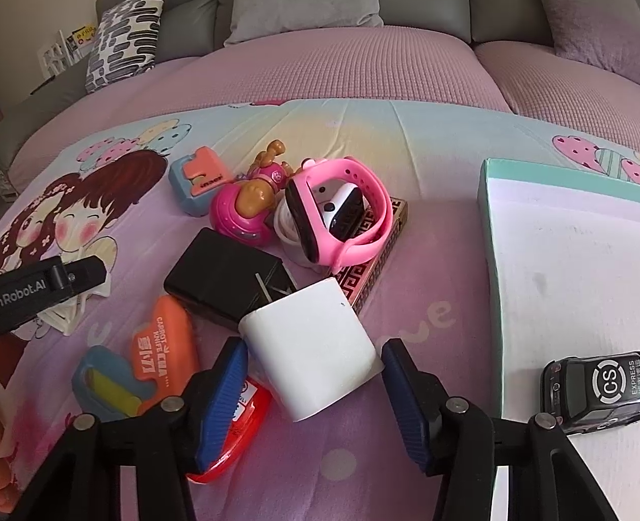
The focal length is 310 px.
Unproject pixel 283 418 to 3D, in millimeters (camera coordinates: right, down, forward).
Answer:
(-15, 68, 122)

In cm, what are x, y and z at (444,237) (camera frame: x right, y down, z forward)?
(7.0, -1.3, 16.7)

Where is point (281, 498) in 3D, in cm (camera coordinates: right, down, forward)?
(-1.5, 9.5, 9.8)

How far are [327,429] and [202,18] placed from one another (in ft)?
3.827

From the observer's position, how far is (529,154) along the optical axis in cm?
20.2

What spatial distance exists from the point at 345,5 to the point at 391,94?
45.5cm

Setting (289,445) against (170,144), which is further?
(170,144)

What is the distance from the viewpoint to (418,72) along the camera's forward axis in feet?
1.185

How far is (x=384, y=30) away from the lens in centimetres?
54.5

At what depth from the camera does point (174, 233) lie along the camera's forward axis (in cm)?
20.4

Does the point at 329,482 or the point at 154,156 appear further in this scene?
the point at 154,156

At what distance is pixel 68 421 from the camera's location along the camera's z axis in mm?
121

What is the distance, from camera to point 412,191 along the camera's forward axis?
0.634 ft

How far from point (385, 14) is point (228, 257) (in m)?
0.804

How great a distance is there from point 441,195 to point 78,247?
298 mm

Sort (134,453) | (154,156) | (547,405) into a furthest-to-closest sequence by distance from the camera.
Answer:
(154,156)
(547,405)
(134,453)

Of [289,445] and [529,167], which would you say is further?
[529,167]

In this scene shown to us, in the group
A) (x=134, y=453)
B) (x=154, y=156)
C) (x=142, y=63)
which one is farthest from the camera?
(x=142, y=63)

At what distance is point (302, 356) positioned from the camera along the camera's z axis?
103 mm

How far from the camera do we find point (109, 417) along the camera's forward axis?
0.361ft

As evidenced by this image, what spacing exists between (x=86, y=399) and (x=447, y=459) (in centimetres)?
16.2

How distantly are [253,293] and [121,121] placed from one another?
0.553 m

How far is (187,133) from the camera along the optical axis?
0.995 ft
